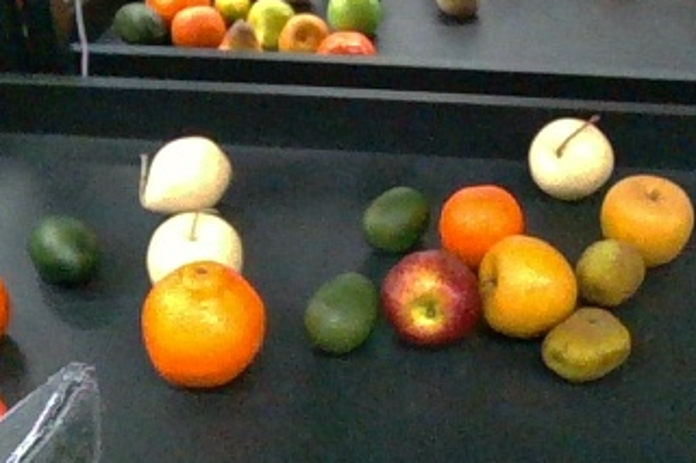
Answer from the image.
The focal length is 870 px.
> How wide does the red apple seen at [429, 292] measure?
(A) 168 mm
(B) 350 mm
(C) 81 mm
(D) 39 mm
C
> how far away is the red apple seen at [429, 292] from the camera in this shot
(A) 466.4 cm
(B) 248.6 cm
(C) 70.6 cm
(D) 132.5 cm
C
